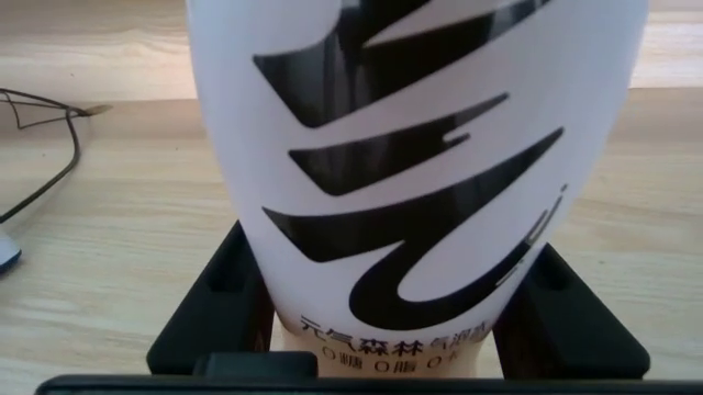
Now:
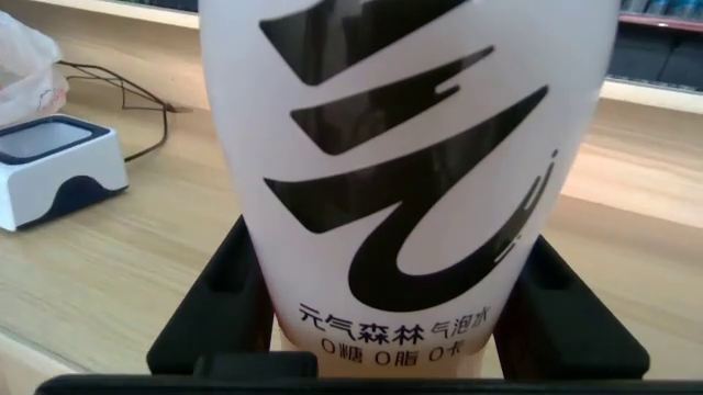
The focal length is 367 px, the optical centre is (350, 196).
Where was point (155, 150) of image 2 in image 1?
[63, 179]
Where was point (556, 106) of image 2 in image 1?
moved
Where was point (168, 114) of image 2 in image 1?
[77, 121]
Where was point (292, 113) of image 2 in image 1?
moved
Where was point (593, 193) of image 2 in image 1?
[648, 76]
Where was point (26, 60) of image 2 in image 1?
out of view
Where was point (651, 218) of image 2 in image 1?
out of view
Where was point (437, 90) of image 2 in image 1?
moved
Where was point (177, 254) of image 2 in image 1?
[99, 361]
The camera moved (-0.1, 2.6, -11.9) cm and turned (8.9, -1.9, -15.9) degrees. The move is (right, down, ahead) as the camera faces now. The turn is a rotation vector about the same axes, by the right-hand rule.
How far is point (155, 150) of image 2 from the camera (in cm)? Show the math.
Match in image 1: (63, 179)
Lens distortion: small
With the camera's turn undone = (63, 179) rotated by (-8.9, 1.9, 15.9) degrees = (92, 161)
Disparity in x = 92 − 155 = -63 px
Pixels from centre = 92 − 350 = -258 px
Depth = (focal length × move right − pixels from centre × move ahead) ÷ disparity = (367 × (-0.1) − (-258) × (-11.9)) ÷ (-63) = (-36.7 − 3070.2) ÷ (-63) = -3106.9 ÷ (-63) = 49.3 cm
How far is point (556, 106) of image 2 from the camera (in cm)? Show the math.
Match in image 1: it moved, so can't triangulate
Depth ≈ 5.4 cm
